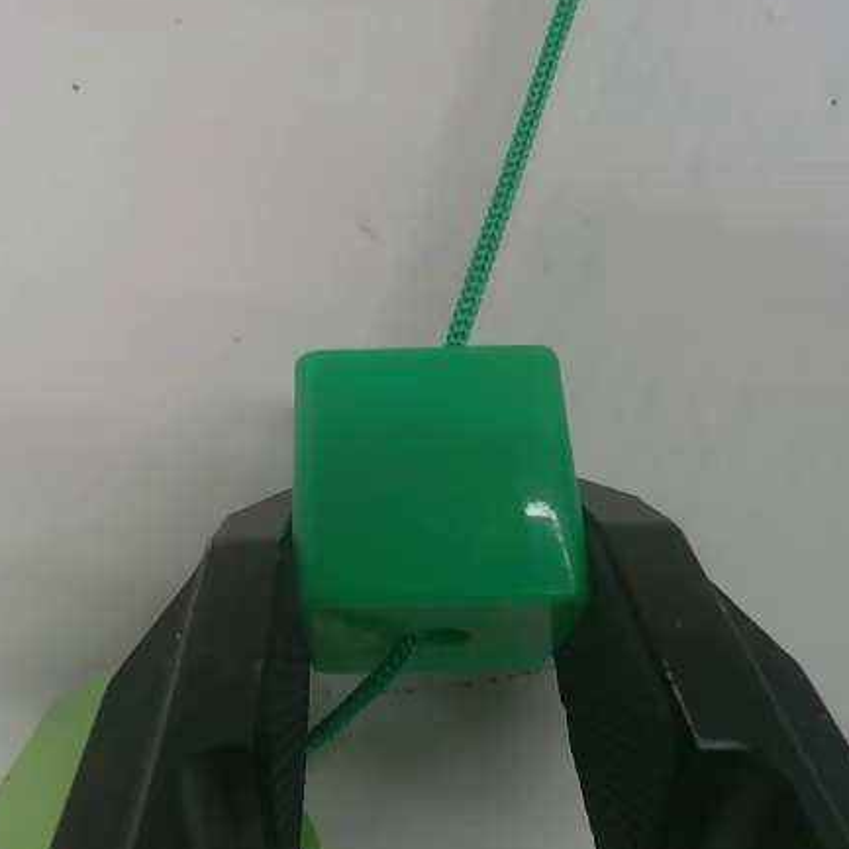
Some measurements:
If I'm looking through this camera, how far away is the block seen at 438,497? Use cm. 7.5cm
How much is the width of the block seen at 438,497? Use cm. 2.8cm
